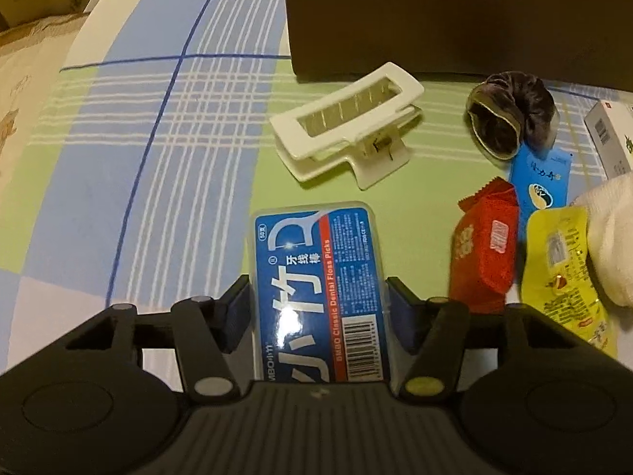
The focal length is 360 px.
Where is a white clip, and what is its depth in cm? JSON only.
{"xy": [352, 126], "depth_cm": 17.7}
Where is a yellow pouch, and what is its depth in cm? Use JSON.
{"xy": [556, 285], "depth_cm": 13.6}
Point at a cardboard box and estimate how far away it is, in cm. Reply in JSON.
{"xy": [620, 143], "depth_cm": 18.3}
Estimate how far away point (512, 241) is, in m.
0.140
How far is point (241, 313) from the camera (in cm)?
12.1
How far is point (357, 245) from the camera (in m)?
0.143
